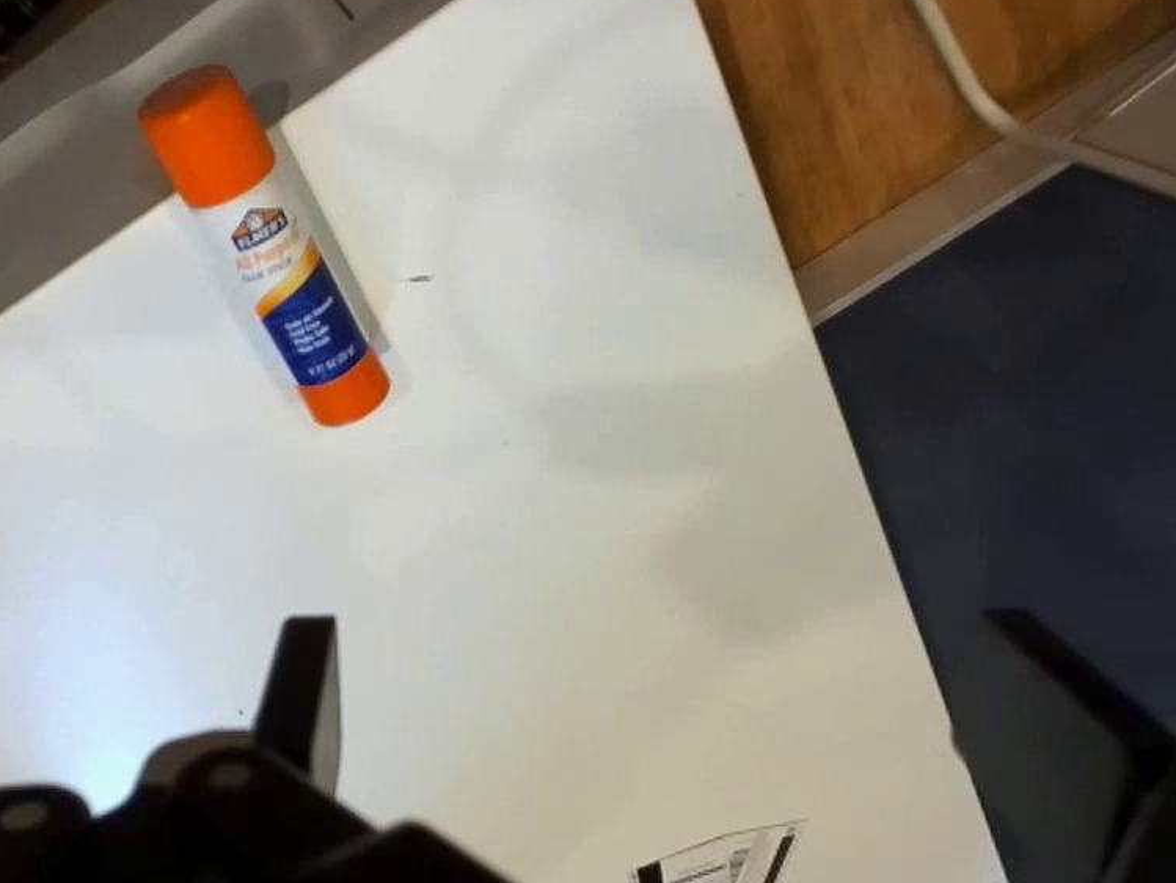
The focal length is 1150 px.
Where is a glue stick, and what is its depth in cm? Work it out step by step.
Pixel: (204, 131)
Endpoints: (175, 79), (363, 416)
Apparent span = √((363 − 175)² + (416 − 79)²) = 386 px
True span ≈ 10.5 cm
Depth = focal length × true span ÷ apparent span = 1150 × 10.5 ÷ 386 = 31.3 cm
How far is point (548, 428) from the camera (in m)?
0.40
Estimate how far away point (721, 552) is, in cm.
46.1
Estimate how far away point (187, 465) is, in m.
0.37
